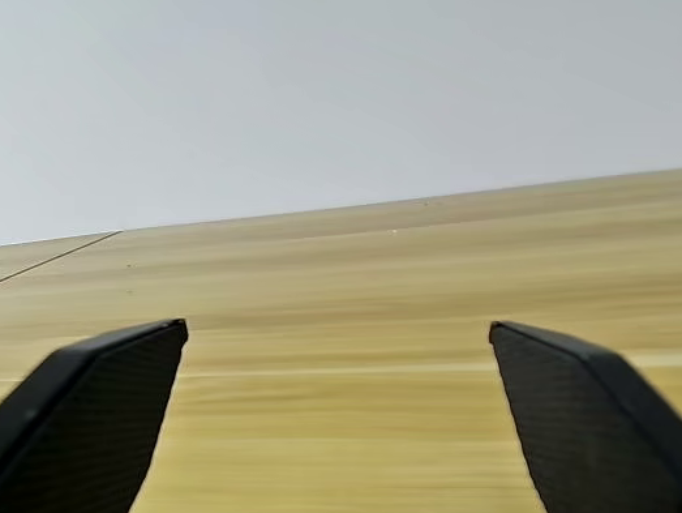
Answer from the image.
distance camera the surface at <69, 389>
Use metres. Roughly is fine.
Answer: I'd estimate 0.06 m.
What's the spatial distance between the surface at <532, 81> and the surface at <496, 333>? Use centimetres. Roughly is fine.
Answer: It comes to 55 cm.
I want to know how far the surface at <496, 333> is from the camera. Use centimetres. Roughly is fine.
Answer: Somewhere near 10 cm.
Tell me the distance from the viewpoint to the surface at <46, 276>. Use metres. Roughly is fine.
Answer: Somewhere near 0.54 m.
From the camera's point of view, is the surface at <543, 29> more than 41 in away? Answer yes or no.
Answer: No.
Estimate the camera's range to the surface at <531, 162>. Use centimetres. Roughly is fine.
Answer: 58 cm or so.
